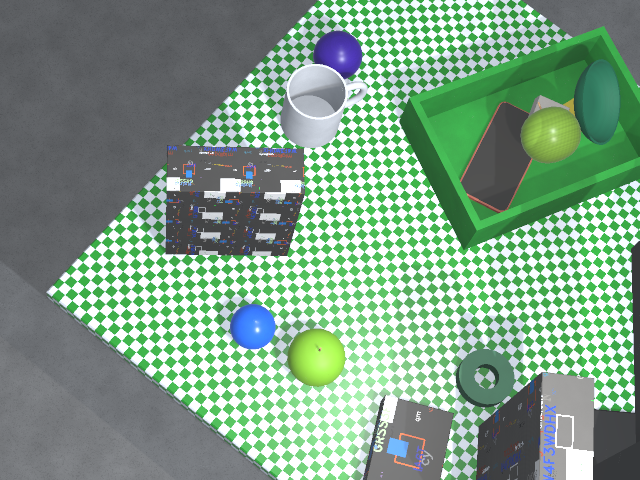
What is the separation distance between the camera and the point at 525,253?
1.695 metres

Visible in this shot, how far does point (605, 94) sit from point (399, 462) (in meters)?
0.576

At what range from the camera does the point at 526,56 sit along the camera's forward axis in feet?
5.613

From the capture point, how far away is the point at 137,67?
244.2 centimetres

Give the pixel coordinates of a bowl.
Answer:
[597,102]

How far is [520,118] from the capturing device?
1750 mm

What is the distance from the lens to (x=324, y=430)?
1583 millimetres

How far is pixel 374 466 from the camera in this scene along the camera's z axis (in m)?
1.536

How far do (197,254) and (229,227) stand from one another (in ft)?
0.354

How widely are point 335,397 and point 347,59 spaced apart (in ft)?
1.471

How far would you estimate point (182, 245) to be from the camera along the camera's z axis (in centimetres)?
160.4

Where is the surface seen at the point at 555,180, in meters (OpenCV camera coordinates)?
(0.320, -0.081, 1.734)

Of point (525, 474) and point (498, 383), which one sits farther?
point (498, 383)

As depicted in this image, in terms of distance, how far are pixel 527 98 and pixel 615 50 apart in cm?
13.4

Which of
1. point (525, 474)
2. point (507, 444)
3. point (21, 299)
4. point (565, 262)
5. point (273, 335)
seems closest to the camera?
point (525, 474)

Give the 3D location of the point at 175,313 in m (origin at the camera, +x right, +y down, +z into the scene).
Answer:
(-0.183, 0.093, 1.611)

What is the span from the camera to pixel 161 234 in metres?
1.644

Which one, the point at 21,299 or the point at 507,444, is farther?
the point at 21,299
